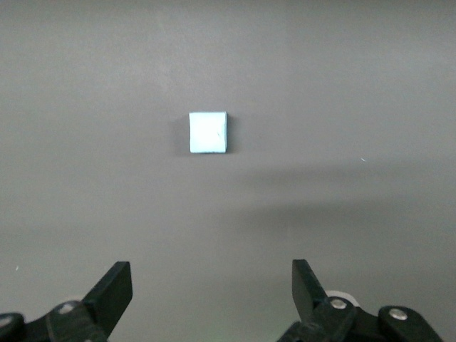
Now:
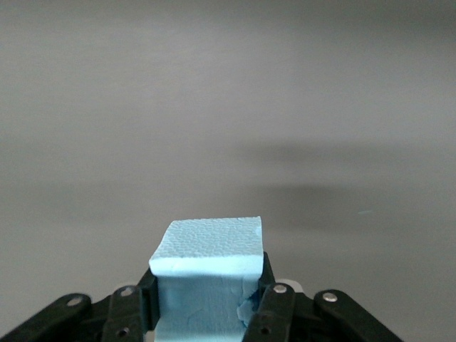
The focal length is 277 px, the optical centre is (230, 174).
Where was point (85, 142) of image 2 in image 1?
[112, 120]
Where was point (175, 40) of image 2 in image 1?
[186, 23]
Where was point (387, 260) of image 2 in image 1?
[389, 203]
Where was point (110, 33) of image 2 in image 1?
[129, 22]
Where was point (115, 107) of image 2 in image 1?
[137, 86]
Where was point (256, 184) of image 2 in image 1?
[265, 144]
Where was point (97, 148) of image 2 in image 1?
[122, 124]
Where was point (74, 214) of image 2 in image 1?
[104, 188]
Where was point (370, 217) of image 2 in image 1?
[368, 164]
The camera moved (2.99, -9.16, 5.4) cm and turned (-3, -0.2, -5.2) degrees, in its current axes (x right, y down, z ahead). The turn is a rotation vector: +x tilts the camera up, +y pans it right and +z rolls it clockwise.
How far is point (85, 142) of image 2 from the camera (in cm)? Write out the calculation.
In image 1: (112, 120)
Lens distortion: small
Corrected for the turn = (112, 120) rotated by (3, 0.2, 5.2) degrees = (118, 94)
Parallax in y = 94 - 142 = -48 px
Pixels from centre = 94 - 174 = -80 px
Depth = (focal length * move down - pixels from centre * move ahead) / parallax = (277 * (-9.16) - (-80) * 5.4) / (-48) = (-2537.32 - (-432)) / (-48) = -2105.32 / (-48) = 43.9 cm
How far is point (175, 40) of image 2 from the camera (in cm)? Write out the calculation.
In image 1: (186, 23)
Lens distortion: small
Corrected for the turn = (186, 23) rotated by (3, 0.2, 5.2) degrees = (201, 0)
Parallax in y = 0 - 40 = -40 px
Pixels from centre = 0 - 174 = -174 px
Depth = (focal length * move down - pixels from centre * move ahead) / parallax = (277 * (-9.16) - (-174) * 5.4) / (-40) = (-2537.32 - (-939.6)) / (-40) = -1597.72 / (-40) = 39.9 cm
